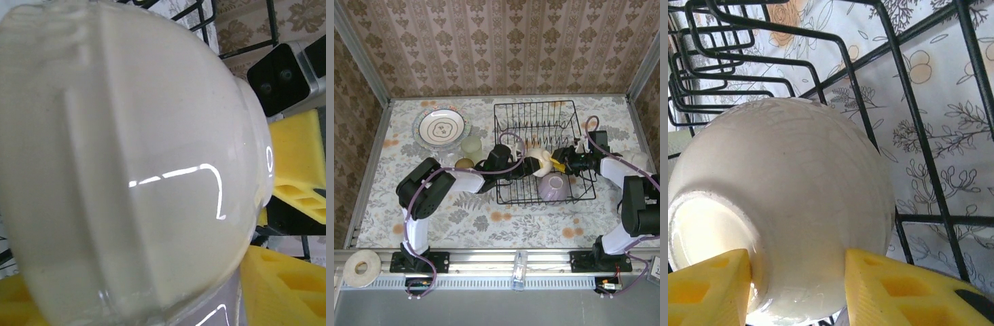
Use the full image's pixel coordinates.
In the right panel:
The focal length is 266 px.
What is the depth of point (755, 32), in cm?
23.5
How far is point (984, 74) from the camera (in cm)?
10.1
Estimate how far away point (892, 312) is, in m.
0.055
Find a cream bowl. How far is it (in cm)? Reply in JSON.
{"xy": [790, 197], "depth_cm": 8.7}
